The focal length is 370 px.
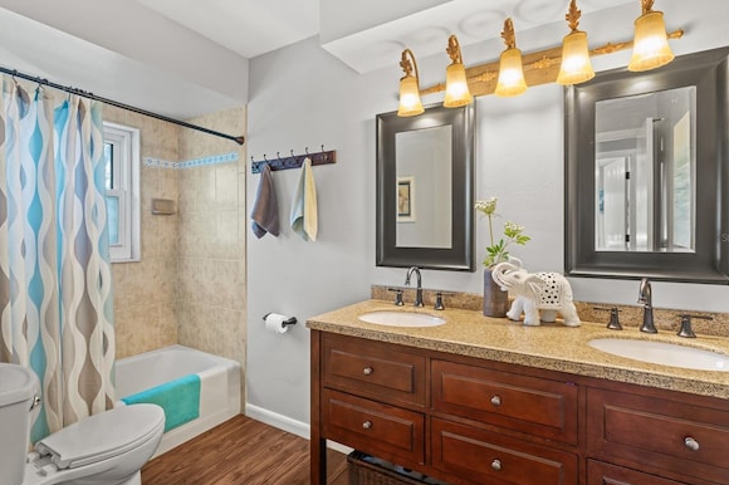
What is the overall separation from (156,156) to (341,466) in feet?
8.54

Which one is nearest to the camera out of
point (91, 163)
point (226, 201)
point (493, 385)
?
point (493, 385)

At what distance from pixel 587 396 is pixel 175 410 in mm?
2196

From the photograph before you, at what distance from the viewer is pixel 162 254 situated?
299 centimetres

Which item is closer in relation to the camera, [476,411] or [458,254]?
[476,411]

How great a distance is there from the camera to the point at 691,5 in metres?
1.39

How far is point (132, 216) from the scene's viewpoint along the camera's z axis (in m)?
2.82

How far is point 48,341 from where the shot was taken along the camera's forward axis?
1691mm

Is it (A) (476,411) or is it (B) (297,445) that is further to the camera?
(B) (297,445)

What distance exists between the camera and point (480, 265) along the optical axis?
5.99 feet

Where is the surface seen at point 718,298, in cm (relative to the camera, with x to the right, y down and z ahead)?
(131, 21, 137)

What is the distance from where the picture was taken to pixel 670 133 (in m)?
1.45

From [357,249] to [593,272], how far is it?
1184 millimetres

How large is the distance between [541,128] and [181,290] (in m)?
2.86

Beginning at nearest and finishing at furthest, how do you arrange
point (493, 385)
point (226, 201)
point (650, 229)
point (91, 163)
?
point (493, 385) < point (650, 229) < point (91, 163) < point (226, 201)

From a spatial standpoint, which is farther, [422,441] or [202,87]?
[202,87]

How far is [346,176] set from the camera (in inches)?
86.8

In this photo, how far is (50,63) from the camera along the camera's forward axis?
1.93 m

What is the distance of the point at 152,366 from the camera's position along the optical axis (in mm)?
2809

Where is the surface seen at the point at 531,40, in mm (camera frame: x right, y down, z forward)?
(768, -931, 1687)

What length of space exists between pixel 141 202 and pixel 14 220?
128 cm

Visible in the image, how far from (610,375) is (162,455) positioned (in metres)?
2.35

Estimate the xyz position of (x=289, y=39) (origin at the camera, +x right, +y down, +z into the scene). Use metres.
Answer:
(-0.48, -1.31, 2.35)
